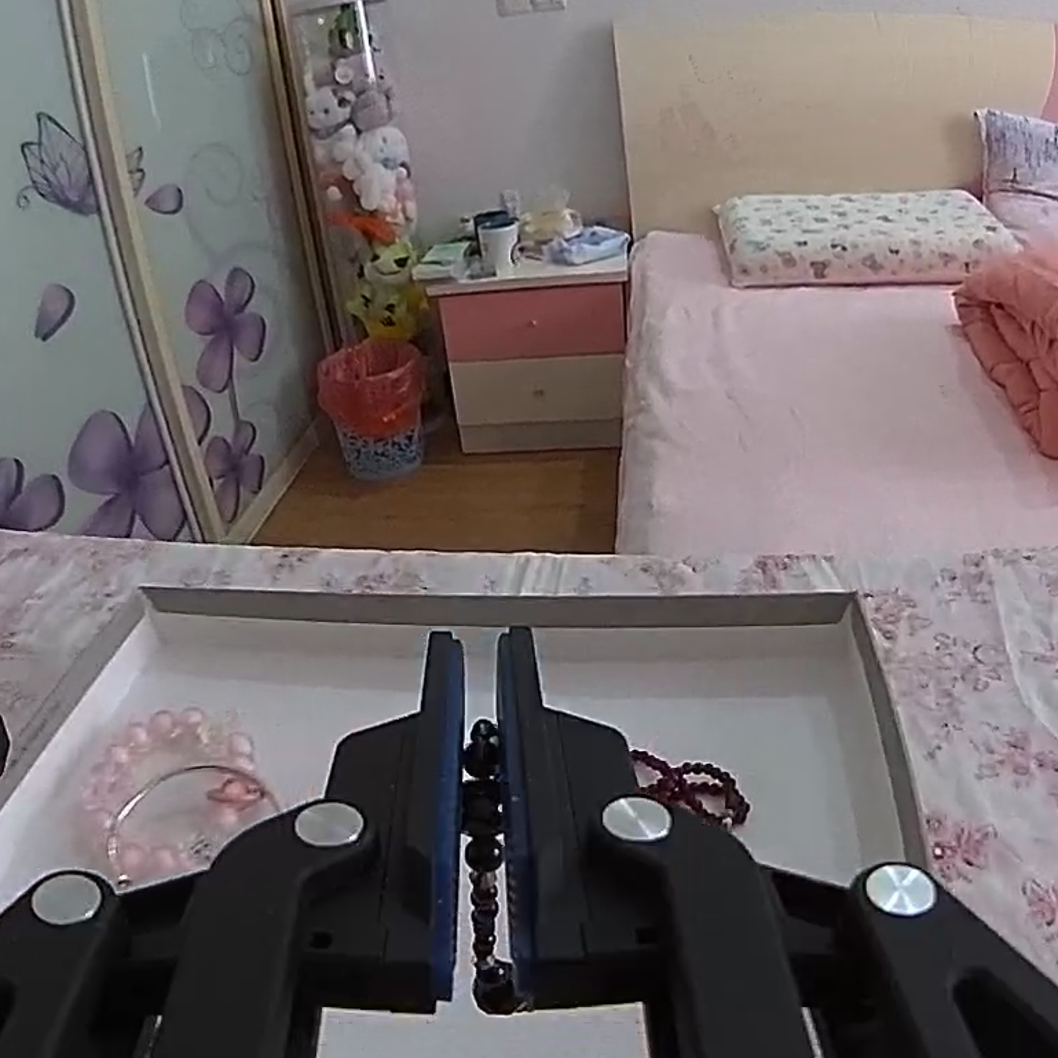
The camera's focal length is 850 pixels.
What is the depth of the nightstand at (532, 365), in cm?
210.0
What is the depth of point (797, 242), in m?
1.63
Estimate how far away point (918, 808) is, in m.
0.21
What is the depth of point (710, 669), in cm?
32.5
